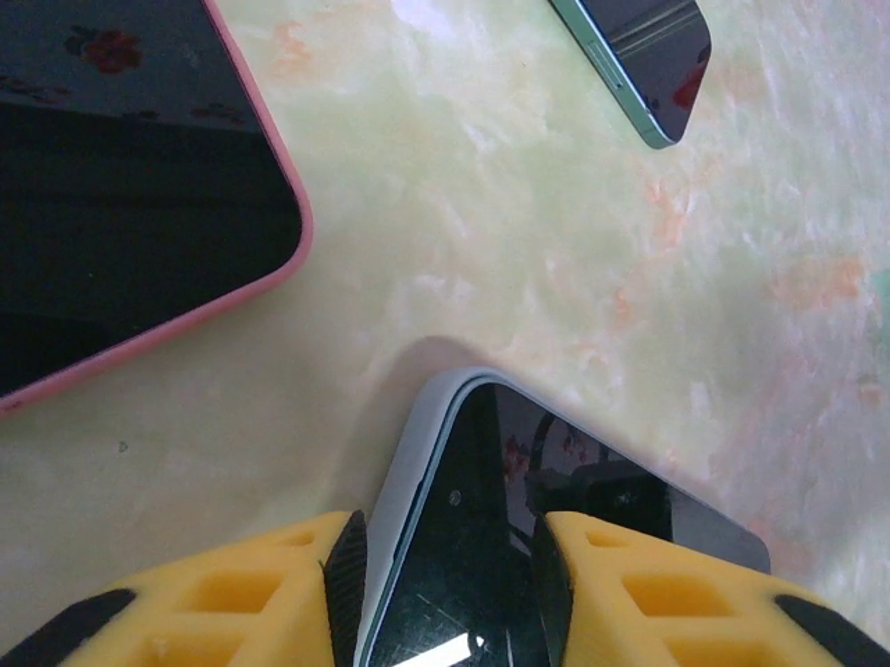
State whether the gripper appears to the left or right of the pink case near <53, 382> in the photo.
Right
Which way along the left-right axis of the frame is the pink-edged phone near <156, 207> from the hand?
Left
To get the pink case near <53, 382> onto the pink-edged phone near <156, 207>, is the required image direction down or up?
Up
